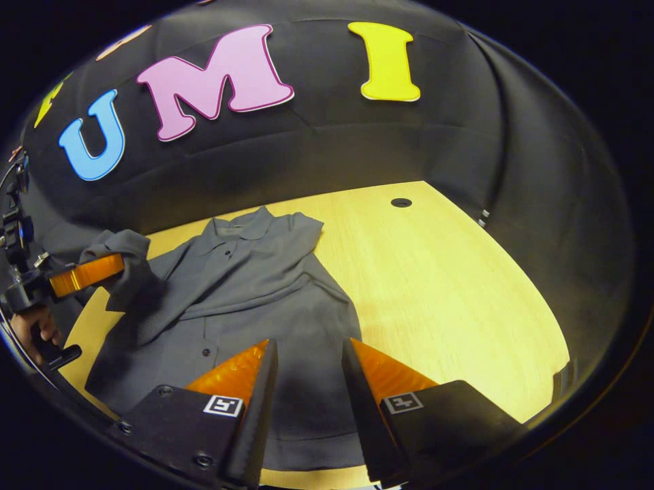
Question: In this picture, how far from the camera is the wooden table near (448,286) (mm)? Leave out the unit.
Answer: 319

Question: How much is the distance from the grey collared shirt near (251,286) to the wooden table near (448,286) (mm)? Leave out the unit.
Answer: 329

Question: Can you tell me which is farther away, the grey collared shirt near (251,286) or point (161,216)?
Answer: point (161,216)

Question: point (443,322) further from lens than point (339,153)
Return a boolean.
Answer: false

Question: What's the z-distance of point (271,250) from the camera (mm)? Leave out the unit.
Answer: 434

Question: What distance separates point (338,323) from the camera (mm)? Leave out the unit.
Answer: 286

